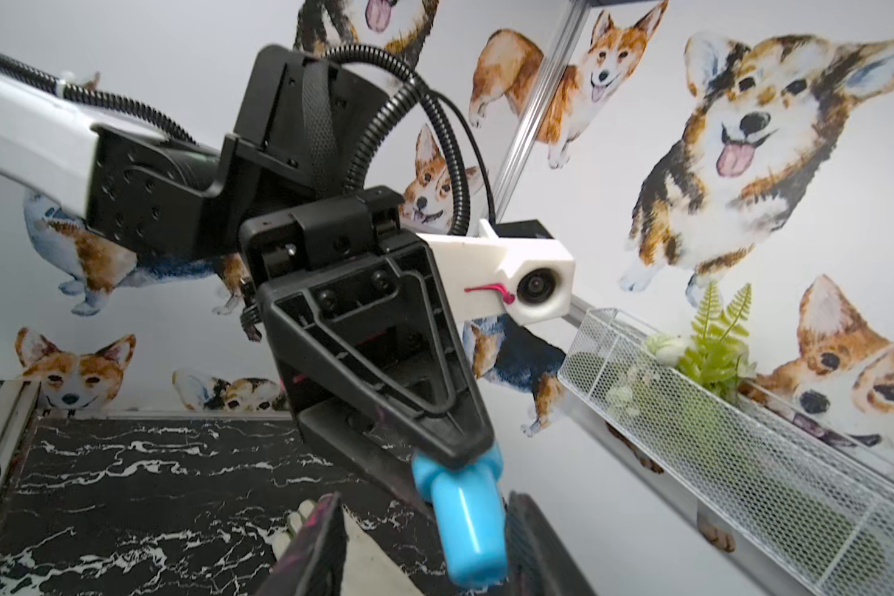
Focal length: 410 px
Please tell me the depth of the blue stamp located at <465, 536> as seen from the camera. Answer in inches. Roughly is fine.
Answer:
Approximately 4 in.
